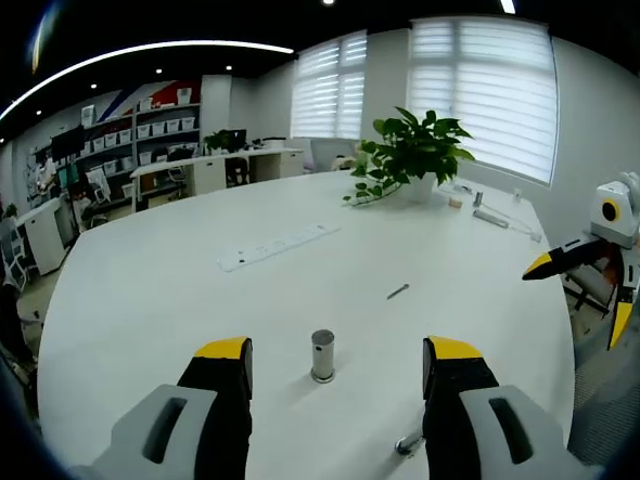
What's the depth to the point at [306, 152]? I need it in centimetres.
368.0 cm
camera to the bare pin located at [321, 355] distance pls
I need it in centimetres.
18.4 cm
Figure out whether the point at [191, 170] or the point at [146, 305] is nearer the camera.
The point at [146, 305]
distance camera the point at [344, 125]
I need it in centimetres.
305.2 cm
the depth at the point at [241, 196]? I need it in centimetres.
81.3 cm
Give me the depth of the point at [232, 200]. I need it in centimetres.
75.7 cm
